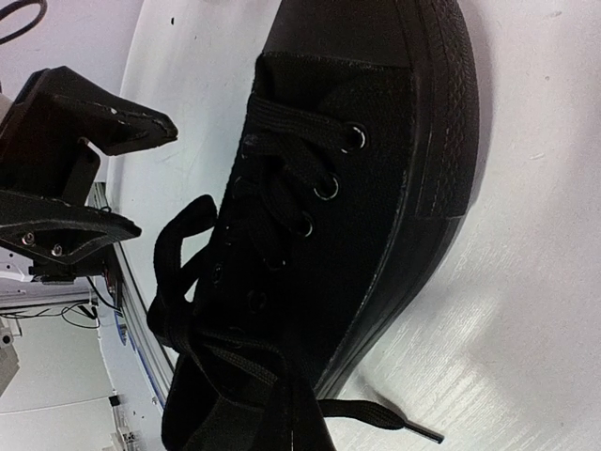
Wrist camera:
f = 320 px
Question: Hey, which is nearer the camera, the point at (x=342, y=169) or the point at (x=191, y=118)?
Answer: The point at (x=342, y=169)

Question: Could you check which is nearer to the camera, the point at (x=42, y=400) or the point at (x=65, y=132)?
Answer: The point at (x=65, y=132)

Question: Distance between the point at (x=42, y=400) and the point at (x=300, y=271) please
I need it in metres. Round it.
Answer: About 1.97 m

